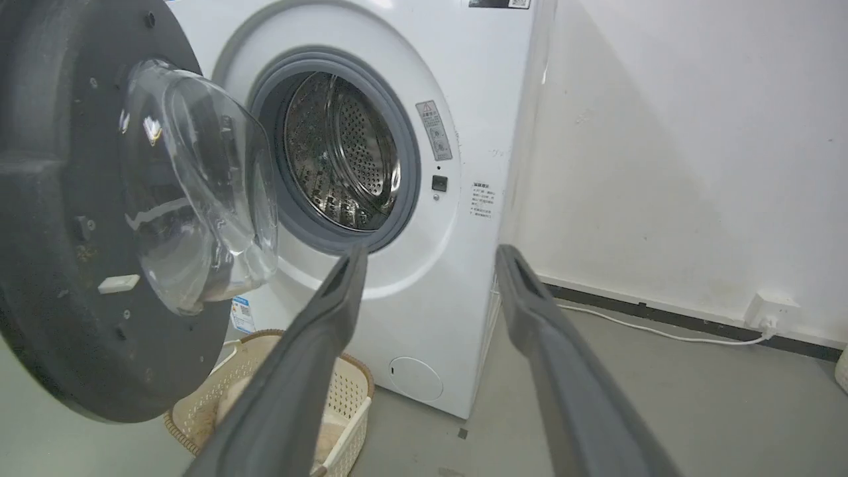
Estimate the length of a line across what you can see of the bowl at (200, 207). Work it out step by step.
Physical size ≈ 24.6 cm
Edge pixels: (188, 71), (209, 301)
Size in the image = sqrt((209 - 188)^2 + (301 - 71)^2) = 231 px
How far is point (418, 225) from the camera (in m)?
0.51
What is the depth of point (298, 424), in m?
0.06
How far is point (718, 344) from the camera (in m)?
0.85
